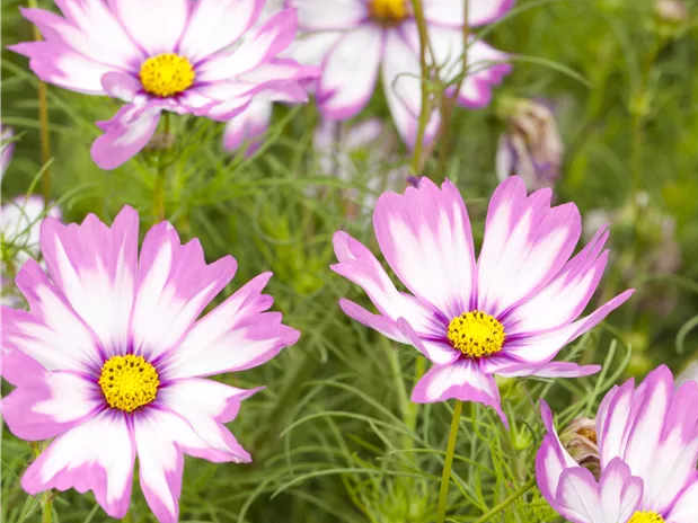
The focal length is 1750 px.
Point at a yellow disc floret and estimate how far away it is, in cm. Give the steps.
Location: (129, 381)
Edge pixels: (102, 370), (157, 393)
Size in the image = √((157 − 102)² + (393 − 370)²) = 60 px
Physical size ≈ 1.5 cm
Distance from the camera = focal length × physical size ÷ size in the image = 1750 × 1.5 ÷ 60 = 43.8 cm
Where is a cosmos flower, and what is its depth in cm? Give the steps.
Location: (483, 292)
Edge pixels: (338, 260), (618, 306)
Size in the image = √((618 − 338)² + (306 − 260)²) = 284 px
Physical size ≈ 7.2 cm
Distance from the camera = focal length × physical size ÷ size in the image = 1750 × 7.2 ÷ 284 = 44.4 cm
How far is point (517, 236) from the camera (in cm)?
44.8
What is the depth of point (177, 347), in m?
0.437
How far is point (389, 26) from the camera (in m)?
0.623
